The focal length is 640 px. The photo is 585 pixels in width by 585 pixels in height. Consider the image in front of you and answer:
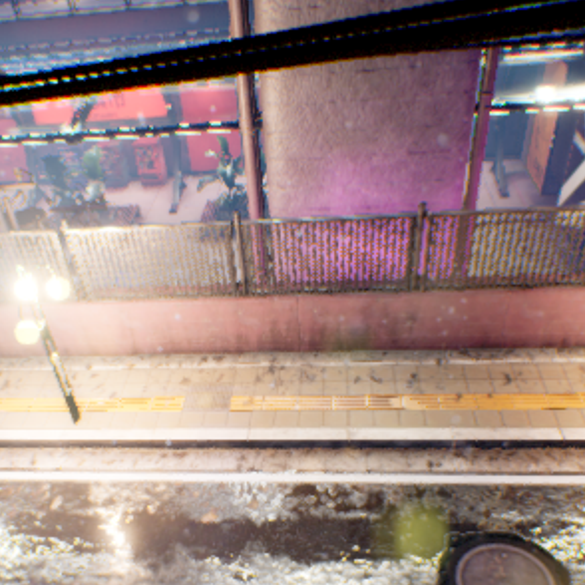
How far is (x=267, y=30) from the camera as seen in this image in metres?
9.60

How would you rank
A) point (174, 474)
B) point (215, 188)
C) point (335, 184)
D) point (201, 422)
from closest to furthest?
point (174, 474), point (201, 422), point (335, 184), point (215, 188)

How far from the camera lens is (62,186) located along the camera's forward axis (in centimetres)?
2760

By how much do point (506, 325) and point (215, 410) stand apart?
14.7 ft

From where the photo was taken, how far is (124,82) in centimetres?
159

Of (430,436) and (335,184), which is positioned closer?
(430,436)

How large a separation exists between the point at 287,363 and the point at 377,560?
3.76 meters

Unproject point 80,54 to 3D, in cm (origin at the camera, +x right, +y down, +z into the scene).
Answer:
(-831, -880, 2671)

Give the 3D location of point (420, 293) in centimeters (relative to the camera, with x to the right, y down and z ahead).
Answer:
(184, 12, 965)

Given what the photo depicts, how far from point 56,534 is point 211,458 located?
2.28 meters

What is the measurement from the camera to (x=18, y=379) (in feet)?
33.0

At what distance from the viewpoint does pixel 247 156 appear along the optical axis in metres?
10.8

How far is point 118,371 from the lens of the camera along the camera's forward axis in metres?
10.1

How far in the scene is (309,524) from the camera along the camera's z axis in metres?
7.51

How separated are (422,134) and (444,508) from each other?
547 centimetres

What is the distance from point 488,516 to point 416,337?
318cm

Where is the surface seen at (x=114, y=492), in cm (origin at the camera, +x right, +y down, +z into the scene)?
(-241, 271, 809)

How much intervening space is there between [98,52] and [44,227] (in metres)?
16.4

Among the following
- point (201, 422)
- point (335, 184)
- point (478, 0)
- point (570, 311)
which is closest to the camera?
point (478, 0)

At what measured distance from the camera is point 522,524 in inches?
291

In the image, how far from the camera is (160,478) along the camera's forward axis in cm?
828

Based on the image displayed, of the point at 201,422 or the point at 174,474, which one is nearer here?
the point at 174,474
